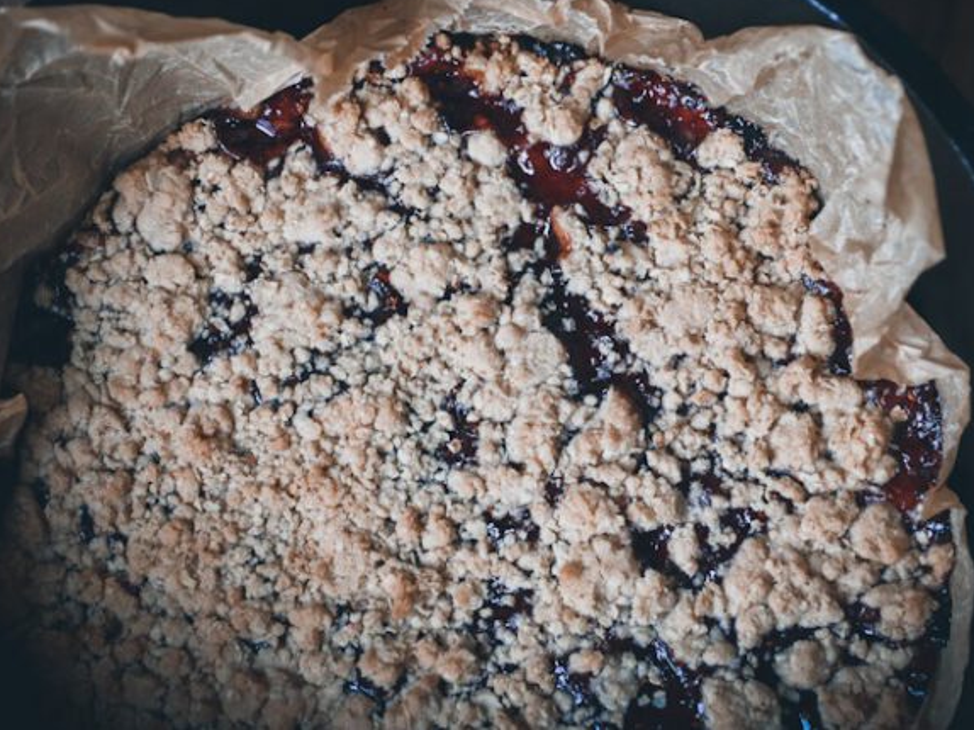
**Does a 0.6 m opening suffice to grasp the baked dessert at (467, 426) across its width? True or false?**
true

